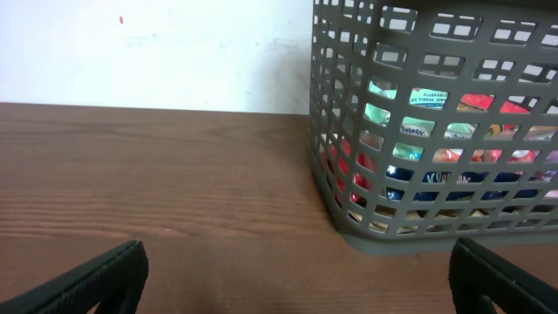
**How far do you reckon the surface at (268, 220) is from the plain white wall at (175, 52) in inches?**
Approx. 15.0 inches.

**Not the pixel distance, the real one: how far is the surface at (506, 234) from the surface at (246, 293) in inches?**
Approx. 12.2 inches.

**Please report the distance between the lens and the surface at (229, 281). Use inches.**
Approx. 10.7 inches.

**Which one is closer to the lens, the surface at (531, 271) or the plain white wall at (175, 52), in this image?**
The surface at (531, 271).

**Depth reading at the surface at (332, 251) in inches?**
Approx. 12.3 inches.

**Depth-wise, the surface at (246, 293) or the surface at (154, 176): which comes first?**
The surface at (246, 293).

**Let me know the depth of the surface at (268, 220). Use inches.**
Approx. 13.6 inches.

**i need the depth for the surface at (506, 234)
Use inches.**
Approx. 13.1 inches.

